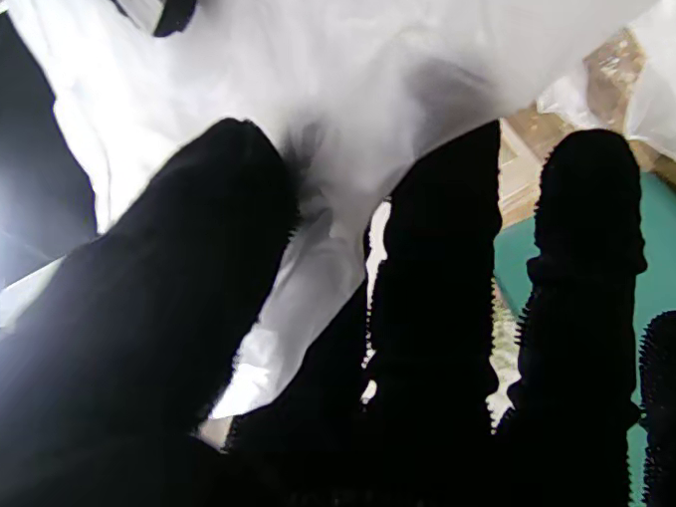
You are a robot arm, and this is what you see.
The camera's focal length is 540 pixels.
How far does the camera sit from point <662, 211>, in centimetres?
36.4
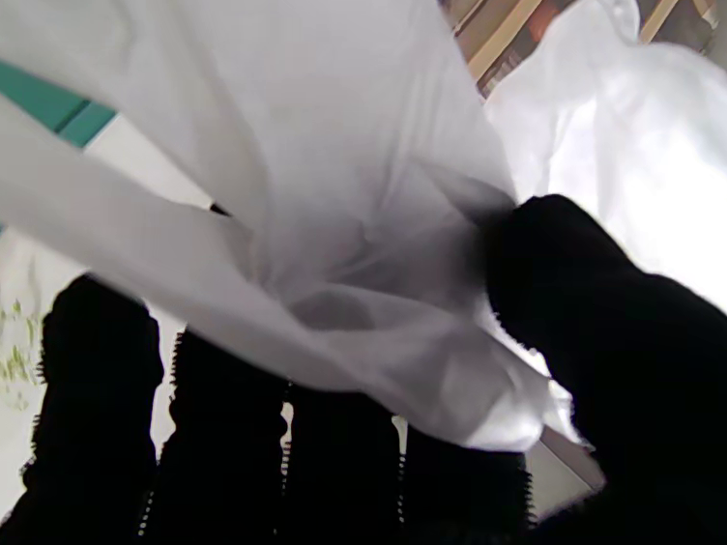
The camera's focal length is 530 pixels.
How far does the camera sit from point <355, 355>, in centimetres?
9.9
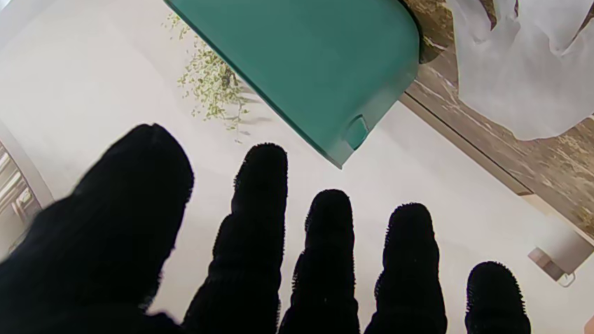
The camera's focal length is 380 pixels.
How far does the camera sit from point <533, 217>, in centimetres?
55.2
